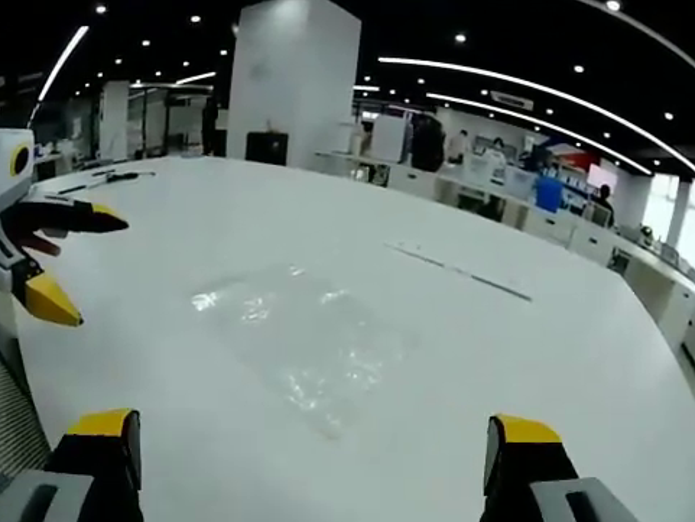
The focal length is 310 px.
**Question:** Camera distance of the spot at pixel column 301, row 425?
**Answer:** 204 mm from the camera.

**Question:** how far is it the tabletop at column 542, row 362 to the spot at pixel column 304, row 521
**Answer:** 326 mm

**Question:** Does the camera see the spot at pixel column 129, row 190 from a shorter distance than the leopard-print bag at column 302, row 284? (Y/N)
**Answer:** I can't find the leopard-print bag in this picture.

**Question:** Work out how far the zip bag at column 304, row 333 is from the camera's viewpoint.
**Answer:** It's 309 mm away.

